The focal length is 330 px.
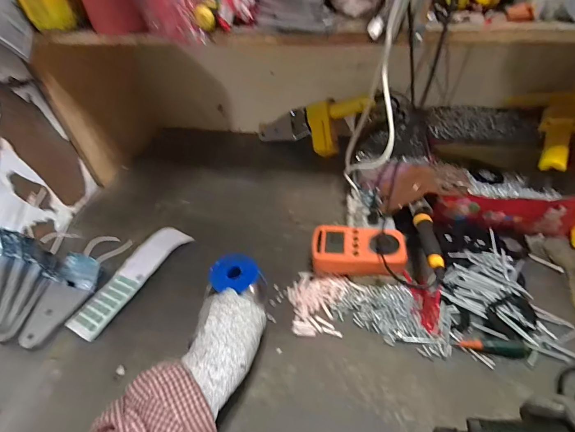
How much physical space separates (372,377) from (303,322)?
10.9 centimetres

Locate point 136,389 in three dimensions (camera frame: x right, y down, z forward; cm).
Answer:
(-13.4, 15.4, 29.0)

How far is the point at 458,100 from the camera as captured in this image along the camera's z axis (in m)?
0.68

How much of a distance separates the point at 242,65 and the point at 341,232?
51.7cm

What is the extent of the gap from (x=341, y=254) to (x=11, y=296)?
18.65 inches

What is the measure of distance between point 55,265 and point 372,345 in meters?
0.51

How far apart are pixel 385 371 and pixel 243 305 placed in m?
0.20

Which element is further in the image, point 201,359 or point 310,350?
point 310,350

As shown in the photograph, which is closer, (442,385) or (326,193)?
(442,385)

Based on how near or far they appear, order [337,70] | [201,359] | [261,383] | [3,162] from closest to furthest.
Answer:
[201,359], [261,383], [3,162], [337,70]

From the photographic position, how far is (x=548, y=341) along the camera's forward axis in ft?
1.33

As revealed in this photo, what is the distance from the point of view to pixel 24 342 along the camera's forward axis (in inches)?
17.62

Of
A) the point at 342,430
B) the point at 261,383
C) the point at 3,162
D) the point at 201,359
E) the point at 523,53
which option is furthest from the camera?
the point at 523,53

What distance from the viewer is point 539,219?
0.51 m

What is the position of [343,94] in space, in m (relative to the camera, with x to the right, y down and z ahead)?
(0.143, -0.309, 0.831)

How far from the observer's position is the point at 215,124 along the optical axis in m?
0.83

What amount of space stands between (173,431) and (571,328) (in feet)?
1.58

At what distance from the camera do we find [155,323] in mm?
481

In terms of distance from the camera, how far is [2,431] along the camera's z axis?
0.38m

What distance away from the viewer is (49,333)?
46.6 centimetres

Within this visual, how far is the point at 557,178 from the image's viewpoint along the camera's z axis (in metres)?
0.56

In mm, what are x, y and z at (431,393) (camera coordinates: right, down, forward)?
(170, 209, 385)
